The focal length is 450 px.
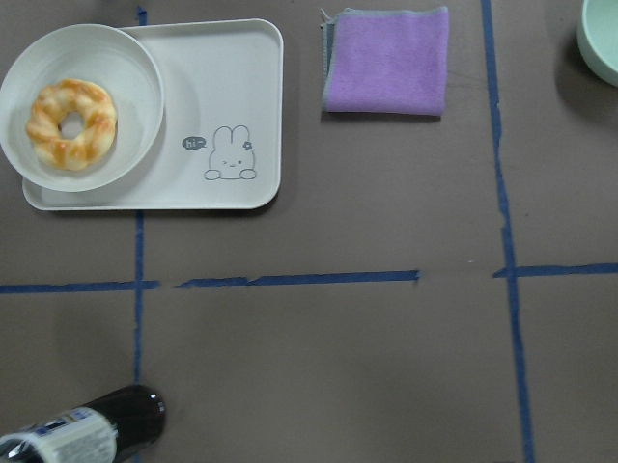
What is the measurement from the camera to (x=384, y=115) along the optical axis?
1.593 feet

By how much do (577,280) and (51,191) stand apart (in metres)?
0.581

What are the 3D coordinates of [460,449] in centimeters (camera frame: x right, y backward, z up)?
(14.4, -42.7, -21.0)

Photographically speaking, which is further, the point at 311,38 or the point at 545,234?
the point at 311,38

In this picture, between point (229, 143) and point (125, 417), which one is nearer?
point (125, 417)

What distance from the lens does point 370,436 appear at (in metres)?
0.441

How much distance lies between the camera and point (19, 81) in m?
0.522

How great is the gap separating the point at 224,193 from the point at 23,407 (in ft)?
1.080

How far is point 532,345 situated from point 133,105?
502 millimetres

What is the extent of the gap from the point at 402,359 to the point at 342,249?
126 millimetres

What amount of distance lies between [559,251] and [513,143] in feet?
0.389

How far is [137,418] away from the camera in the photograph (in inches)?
16.77

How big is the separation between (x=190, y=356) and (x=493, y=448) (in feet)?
1.035

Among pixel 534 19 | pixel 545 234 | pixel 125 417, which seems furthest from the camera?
pixel 534 19

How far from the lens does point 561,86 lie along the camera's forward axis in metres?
0.463

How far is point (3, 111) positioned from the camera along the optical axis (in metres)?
0.513

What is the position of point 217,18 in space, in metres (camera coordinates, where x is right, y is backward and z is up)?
(-0.110, -0.531, 0.252)

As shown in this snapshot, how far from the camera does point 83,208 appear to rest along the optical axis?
19.87 inches

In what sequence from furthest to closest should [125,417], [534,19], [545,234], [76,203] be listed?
[76,203], [534,19], [545,234], [125,417]

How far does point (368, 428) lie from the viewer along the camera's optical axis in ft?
1.451

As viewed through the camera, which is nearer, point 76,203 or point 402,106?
point 402,106

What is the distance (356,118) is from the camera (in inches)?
19.28

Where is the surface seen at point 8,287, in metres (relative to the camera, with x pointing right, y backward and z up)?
(-0.353, -0.520, -0.068)
